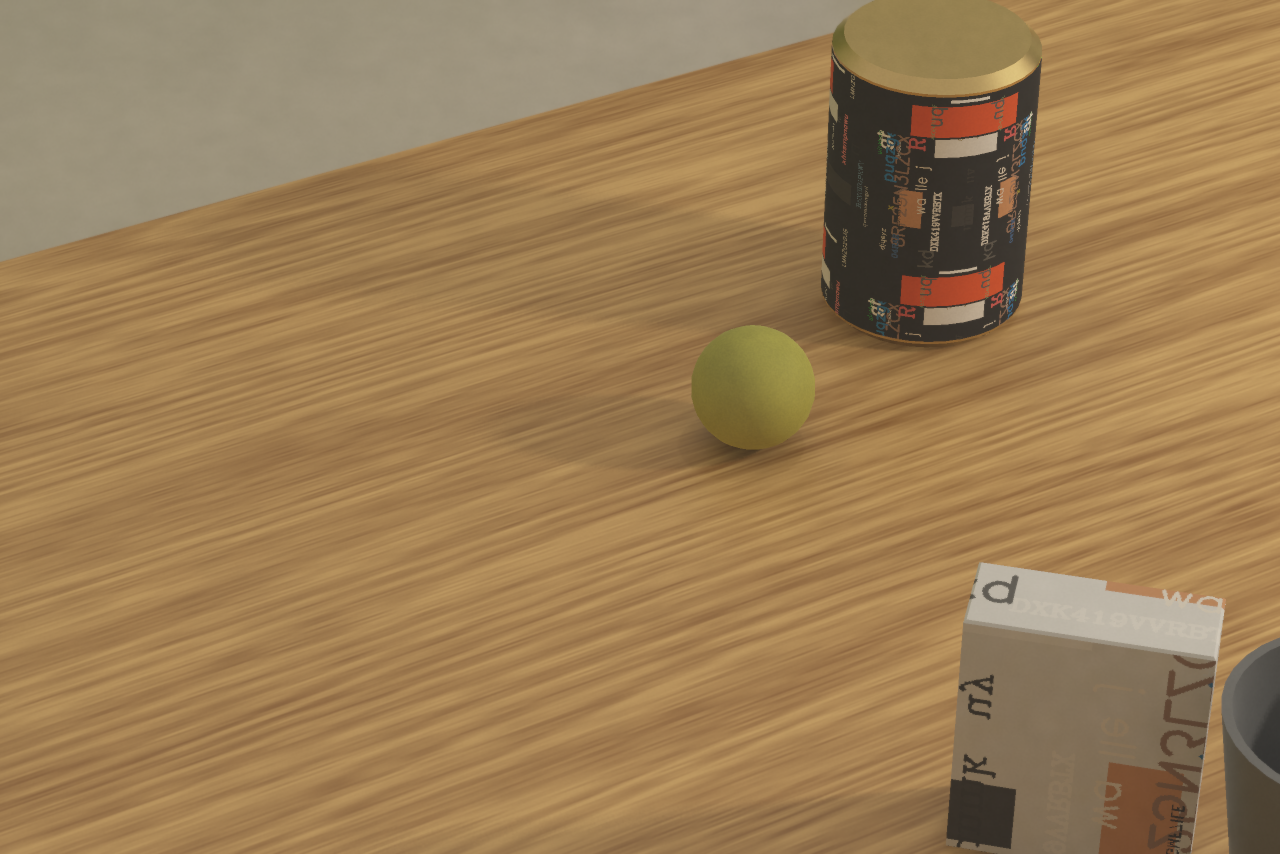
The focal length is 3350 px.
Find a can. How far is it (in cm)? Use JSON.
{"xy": [929, 169], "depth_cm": 116.6}
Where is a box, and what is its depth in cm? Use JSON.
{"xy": [1081, 715], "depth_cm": 95.0}
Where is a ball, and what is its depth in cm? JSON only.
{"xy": [753, 387], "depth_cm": 113.0}
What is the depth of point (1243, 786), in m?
0.906
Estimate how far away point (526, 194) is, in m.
1.300
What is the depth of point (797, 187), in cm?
130.6
